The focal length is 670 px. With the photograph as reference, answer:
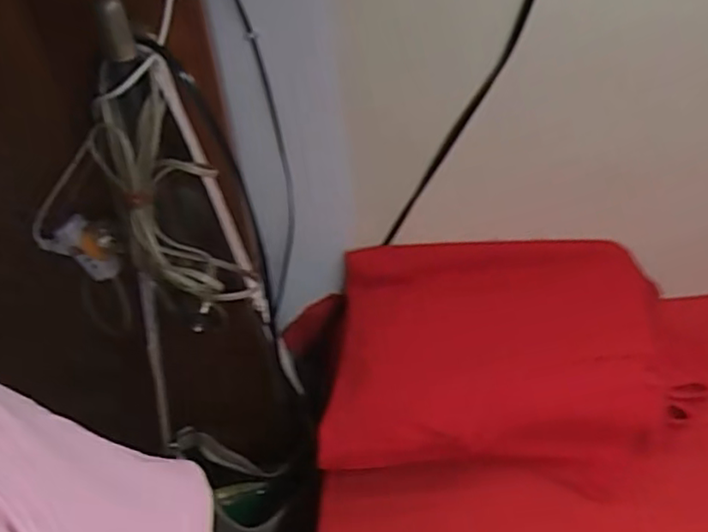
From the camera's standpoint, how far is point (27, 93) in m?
0.593

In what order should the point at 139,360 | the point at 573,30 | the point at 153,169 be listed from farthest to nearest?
the point at 139,360
the point at 573,30
the point at 153,169

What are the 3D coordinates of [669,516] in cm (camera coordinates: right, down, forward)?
(29.5, 23.4, 62.4)

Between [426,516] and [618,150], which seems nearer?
[426,516]

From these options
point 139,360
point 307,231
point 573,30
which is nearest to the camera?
point 573,30

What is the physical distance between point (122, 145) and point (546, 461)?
0.503 meters

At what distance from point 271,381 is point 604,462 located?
443 millimetres

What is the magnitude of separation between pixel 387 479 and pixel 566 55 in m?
0.474

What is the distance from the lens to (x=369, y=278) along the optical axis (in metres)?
0.815

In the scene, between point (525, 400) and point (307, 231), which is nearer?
point (525, 400)

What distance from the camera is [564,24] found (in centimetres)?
63.4

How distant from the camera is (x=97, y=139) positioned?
0.563 metres

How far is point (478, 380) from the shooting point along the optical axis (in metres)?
0.694

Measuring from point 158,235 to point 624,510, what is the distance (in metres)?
0.514

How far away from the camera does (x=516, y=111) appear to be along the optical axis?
73.8cm

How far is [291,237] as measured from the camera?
2.852 feet

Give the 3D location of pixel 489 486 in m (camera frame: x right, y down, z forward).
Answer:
(0.138, 0.224, 0.676)

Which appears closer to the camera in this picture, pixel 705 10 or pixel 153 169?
pixel 153 169

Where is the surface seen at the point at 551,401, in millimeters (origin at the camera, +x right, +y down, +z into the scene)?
(199, 136, 671)

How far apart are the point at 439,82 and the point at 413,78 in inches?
1.48

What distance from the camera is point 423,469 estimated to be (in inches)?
27.71

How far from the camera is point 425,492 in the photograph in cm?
68.9

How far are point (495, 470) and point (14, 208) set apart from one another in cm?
56.4
